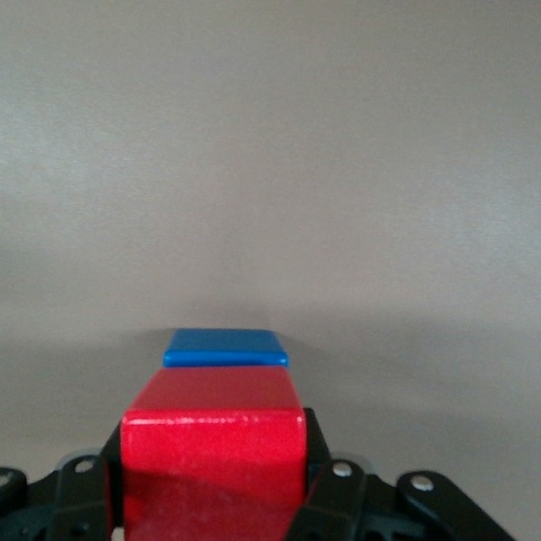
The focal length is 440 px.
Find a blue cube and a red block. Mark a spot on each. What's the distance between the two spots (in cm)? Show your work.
Blue cube: pixel (225, 347), depth ≈ 17.5 cm
Red block: pixel (212, 452), depth ≈ 11.5 cm
Offset across the image ≈ 1.8 cm
Depth offset = 17.5 - 11.5 = 6.0 cm
Distance = sqrt(offset across the image^2 + depth offset^2) = sqrt(1.8^2 + 6.0^2) = 6.3 cm
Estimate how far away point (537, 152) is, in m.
0.221
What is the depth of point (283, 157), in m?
0.212
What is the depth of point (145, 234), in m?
0.210
